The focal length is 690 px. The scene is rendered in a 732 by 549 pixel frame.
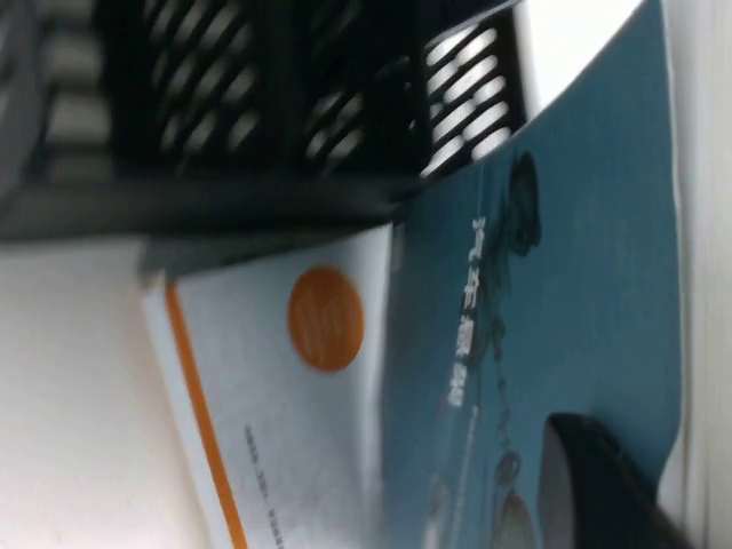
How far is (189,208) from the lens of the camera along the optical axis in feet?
0.935

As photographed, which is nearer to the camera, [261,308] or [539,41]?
[261,308]

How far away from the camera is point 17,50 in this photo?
0.686ft

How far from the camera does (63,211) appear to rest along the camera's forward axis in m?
0.254

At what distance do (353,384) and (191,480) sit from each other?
94 mm

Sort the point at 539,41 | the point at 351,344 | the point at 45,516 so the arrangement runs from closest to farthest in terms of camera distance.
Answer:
the point at 45,516, the point at 351,344, the point at 539,41

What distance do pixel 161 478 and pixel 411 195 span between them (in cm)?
17.7

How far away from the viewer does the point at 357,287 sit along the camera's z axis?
14.92 inches

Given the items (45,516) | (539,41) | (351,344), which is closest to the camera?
(45,516)

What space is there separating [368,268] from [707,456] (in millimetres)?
293

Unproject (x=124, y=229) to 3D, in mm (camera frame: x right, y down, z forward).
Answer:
(-104, -24, 303)

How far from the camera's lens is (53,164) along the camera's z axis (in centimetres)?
22.0

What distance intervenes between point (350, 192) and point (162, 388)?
13.1cm

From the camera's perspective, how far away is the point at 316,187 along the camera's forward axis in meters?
0.289

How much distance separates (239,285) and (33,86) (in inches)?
5.79

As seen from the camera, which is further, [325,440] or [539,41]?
[539,41]

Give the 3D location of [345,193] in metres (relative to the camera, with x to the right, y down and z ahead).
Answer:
(-0.007, -0.040, 0.307)

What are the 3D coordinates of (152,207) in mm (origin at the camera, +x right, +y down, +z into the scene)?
(-82, -30, 273)

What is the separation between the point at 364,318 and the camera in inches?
14.93

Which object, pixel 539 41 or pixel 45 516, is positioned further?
pixel 539 41

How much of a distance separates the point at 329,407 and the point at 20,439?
0.466ft

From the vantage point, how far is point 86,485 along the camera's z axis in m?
0.301

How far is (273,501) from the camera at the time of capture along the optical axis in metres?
0.327
